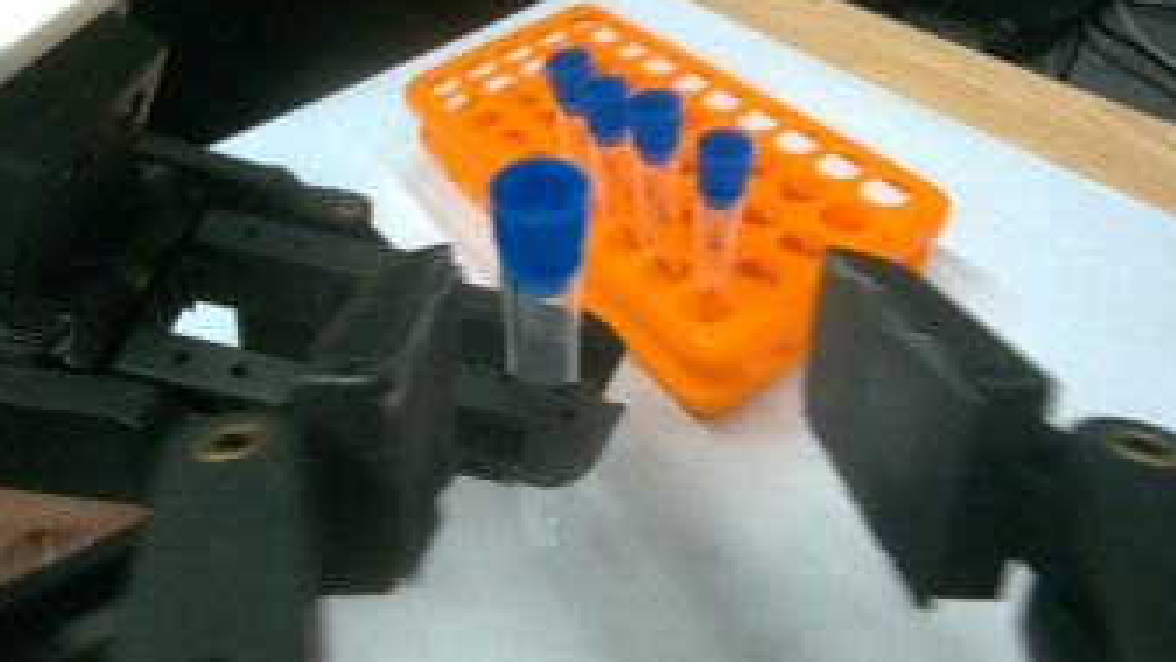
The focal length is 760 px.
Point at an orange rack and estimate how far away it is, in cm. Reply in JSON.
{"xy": [831, 194], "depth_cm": 29.0}
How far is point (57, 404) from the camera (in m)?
0.118
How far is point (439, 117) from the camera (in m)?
0.373
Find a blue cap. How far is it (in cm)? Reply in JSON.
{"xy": [537, 187], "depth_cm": 12.1}
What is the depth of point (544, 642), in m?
0.233
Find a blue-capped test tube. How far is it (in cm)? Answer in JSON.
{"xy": [722, 145], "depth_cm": 21.1}
